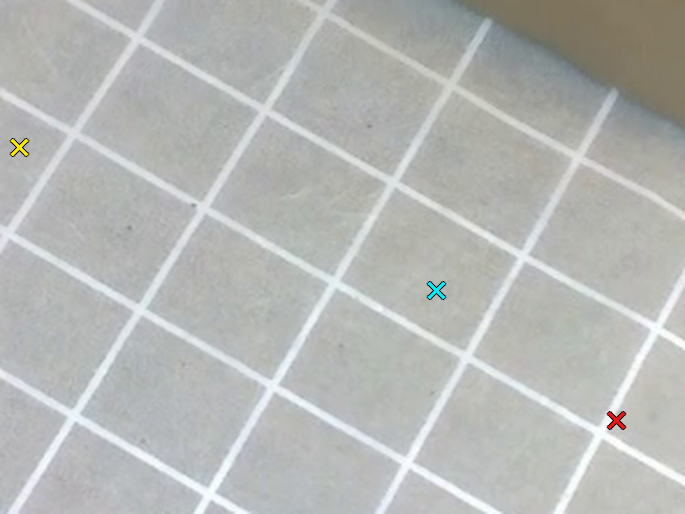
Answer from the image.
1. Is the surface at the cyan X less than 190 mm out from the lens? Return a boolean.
false
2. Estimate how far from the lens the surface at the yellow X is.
444 mm
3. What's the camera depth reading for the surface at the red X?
438 mm
